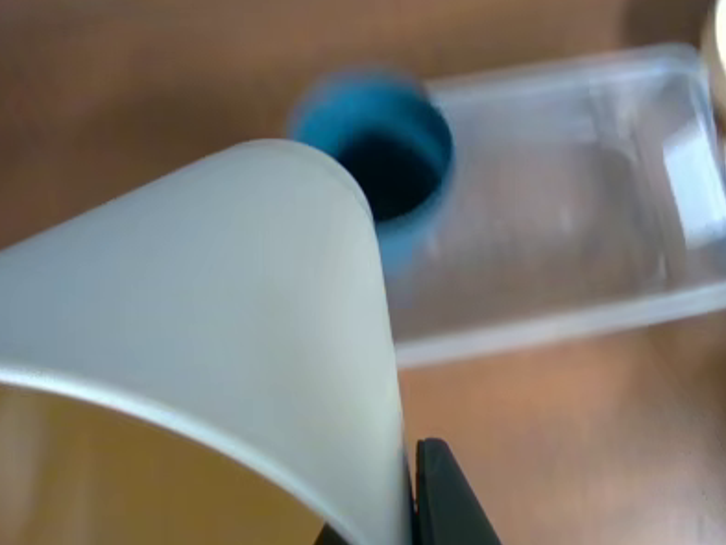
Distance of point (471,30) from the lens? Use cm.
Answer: 54.9 cm
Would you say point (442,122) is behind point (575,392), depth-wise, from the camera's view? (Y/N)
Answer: N
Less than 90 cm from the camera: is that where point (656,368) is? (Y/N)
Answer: Y
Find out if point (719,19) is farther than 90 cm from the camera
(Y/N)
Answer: N
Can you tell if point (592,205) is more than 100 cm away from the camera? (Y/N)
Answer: N
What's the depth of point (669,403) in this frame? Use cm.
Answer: 48.2 cm
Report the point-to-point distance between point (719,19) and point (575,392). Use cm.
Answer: 33.7 cm
